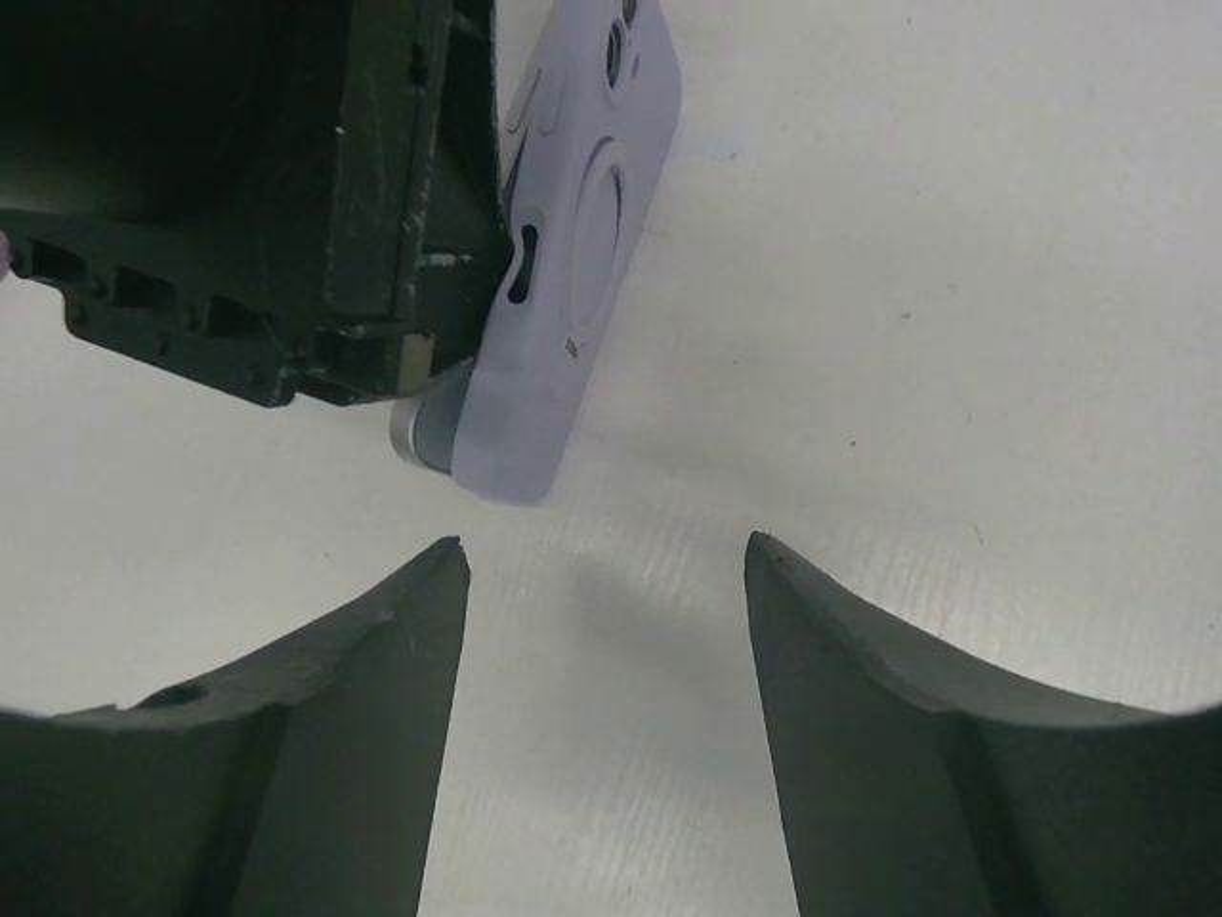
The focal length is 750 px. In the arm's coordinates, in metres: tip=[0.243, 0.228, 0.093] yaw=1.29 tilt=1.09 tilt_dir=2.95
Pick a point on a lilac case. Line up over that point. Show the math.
Lilac case: pixel (592, 125)
Going straight down, the gripper lands at: (654, 576)
Gap right in the image ≈ -0.007 m
Gap up in the image ≈ 0.109 m
Image right, in the arm's axes = (cos(yaw), sin(yaw)) = (cos(1.29), sin(1.29)) = (0.277, 0.961)
Image up, in the arm's axes = (-sin(yaw), cos(yaw)) = (-0.961, 0.277)
Move = gap right * image right + gap up * image up = -0.007 * (0.277, 0.961) + 0.109 * (-0.961, 0.277) = (-0.107, 0.023) m
Target = tip + move = (0.243, 0.228) + (-0.107, 0.023) = (0.136, 0.251) m
Length of the move = sqrt((-0.107)^2 + 0.023^2) = 0.109 m
Already lined up (within 0.02 m)? 0.109 >= 0.02, so no
